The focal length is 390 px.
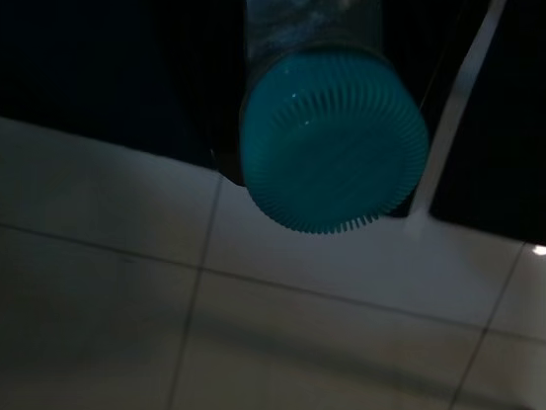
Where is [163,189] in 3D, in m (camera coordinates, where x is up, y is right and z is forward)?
(0.022, -0.157, 0.567)

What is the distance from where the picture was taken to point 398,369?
662mm

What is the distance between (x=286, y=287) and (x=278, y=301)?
2.9 centimetres

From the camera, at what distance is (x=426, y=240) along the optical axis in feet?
1.968

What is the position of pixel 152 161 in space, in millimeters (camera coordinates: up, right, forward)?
(61, -170, 556)

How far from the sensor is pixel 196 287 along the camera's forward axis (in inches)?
23.93

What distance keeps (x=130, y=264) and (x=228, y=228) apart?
16.1 cm

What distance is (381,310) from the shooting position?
2.064 feet

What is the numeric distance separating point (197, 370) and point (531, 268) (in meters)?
0.568

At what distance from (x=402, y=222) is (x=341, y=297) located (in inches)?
5.93

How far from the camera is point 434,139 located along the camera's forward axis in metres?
0.558

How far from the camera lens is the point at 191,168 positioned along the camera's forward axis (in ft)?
1.842

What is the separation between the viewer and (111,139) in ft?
1.786

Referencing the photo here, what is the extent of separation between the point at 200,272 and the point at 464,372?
487 mm

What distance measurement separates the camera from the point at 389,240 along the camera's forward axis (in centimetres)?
59.7

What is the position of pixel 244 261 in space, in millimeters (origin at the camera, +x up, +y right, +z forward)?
(-87, -43, 600)

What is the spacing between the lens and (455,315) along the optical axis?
639 millimetres

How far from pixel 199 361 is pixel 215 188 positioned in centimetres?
29.7
